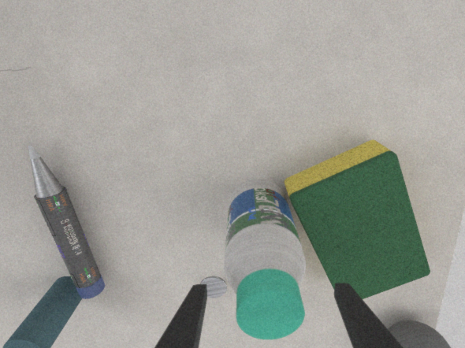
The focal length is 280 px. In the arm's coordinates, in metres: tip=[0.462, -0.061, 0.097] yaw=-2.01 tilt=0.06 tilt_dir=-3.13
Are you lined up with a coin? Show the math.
Coin: at (214, 286)
Spot straight below the gripper: (270, 288)
Gap right in the picture ≈ -0.037 m
Gap up in the picture ≈ -0.081 m
Picture right, in the arm's axes = (cos(yaw), sin(yaw)) = (cos(-2.01), sin(-2.01)) = (-0.425, -0.905)
Picture up, in the arm's axes = (-sin(yaw), cos(yaw)) = (0.905, -0.425)
Move = gap right × picture right + gap up × picture up = -0.037 × (-0.425, -0.905) + (-0.081) × (0.905, -0.425) = (-0.058, 0.068) m
Goal = tip + move = (0.462, -0.061) + (-0.058, 0.068) = (0.404, 0.007) m
Length of the move = √((-0.058)² + 0.068²) = 0.089 m
Lined up (within 0.02 m)? 0.089 ≥ 0.02, so no
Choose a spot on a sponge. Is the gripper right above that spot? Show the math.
Sponge: at (360, 219)
Spot straight below the gripper: (270, 288)
Gap right in the picture ≈ 0.064 m
Gap up in the picture ≈ 0.002 m
Picture right, in the arm's axes = (cos(yaw), sin(yaw)) = (cos(-2.01), sin(-2.01)) = (-0.425, -0.905)
Picture up, in the arm's axes = (-sin(yaw), cos(yaw)) = (0.905, -0.425)
Move = gap right × picture right + gap up × picture up = 0.064 × (-0.425, -0.905) + 0.002 × (0.905, -0.425) = (-0.025, -0.059) m
Goal = tip + move = (0.462, -0.061) + (-0.025, -0.059) = (0.437, -0.120) m
Length of the move = √((-0.025)² + (-0.059)²) = 0.064 m
Lined up (within 0.02 m)? 0.064 ≥ 0.02, so no
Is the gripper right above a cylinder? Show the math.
Cylinder: at (43, 323)
Spot straight below the gripper: (270, 288)
Gap right in the picture ≈ -0.151 m
Gap up in the picture ≈ -0.069 m
Picture right, in the arm's axes = (cos(yaw), sin(yaw)) = (cos(-2.01), sin(-2.01)) = (-0.425, -0.905)
Picture up, in the arm's axes = (-sin(yaw), cos(yaw)) = (0.905, -0.425)
Move = gap right × picture right + gap up × picture up = -0.151 × (-0.425, -0.905) + (-0.069) × (0.905, -0.425) = (0.002, 0.166) m
Goal = tip + move = (0.462, -0.061) + (0.002, 0.166) = (0.464, 0.105) m
Length of the move = √(0.002² + 0.166²) = 0.166 m
Lined up (within 0.02 m)? 0.166 ≥ 0.02, so no
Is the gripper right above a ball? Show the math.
Ball: at (424, 345)
Spot straight below the gripper: (270, 288)
Gap right in the picture ≈ 0.132 m
Gap up in the picture ≈ -0.115 m
Picture right, in the arm's axes = (cos(yaw), sin(yaw)) = (cos(-2.01), sin(-2.01)) = (-0.425, -0.905)
Picture up, in the arm's axes = (-sin(yaw), cos(yaw)) = (0.905, -0.425)
Move = gap right × picture right + gap up × picture up = 0.132 × (-0.425, -0.905) + (-0.115) × (0.905, -0.425) = (-0.160, -0.071) m
Goal = tip + move = (0.462, -0.061) + (-0.160, -0.071) = (0.302, -0.132) m
Length of the move = √((-0.160)² + (-0.071)²) = 0.175 m
Lined up (within 0.02 m)? 0.175 ≥ 0.02, so no
